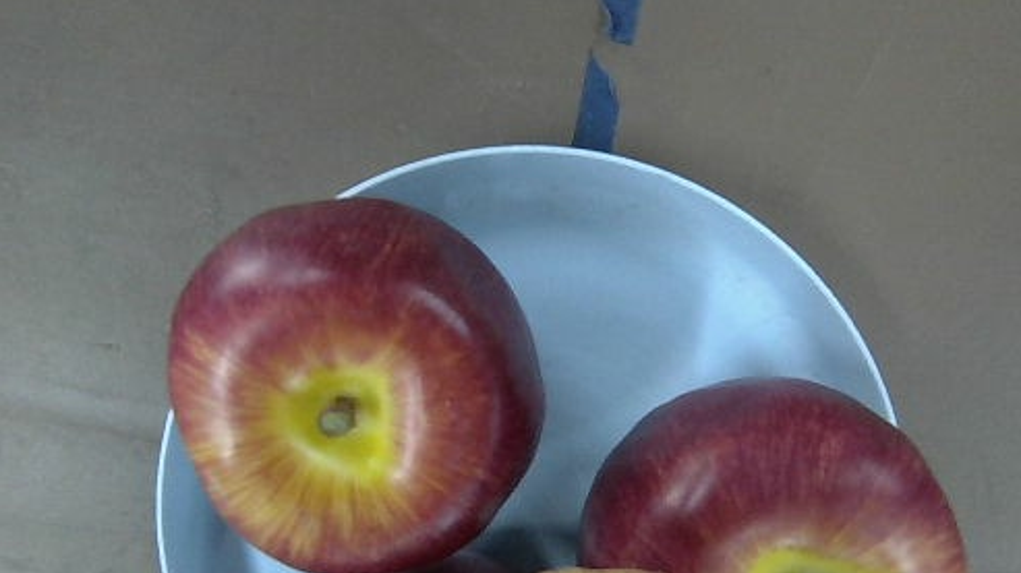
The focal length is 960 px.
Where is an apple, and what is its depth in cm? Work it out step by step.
Location: (357, 387)
Endpoints: (318, 202), (392, 571)
Span in the image = √((392 - 318)² + (571 - 202)²) = 376 px
Real span ≈ 7.4 cm
Depth = focal length · real span / span in the image = 960 · 7.4 / 376 = 18.9 cm
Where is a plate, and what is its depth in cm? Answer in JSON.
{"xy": [657, 292], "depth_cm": 23.6}
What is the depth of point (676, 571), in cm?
18.2
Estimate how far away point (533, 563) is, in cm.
24.9
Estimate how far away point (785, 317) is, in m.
0.231
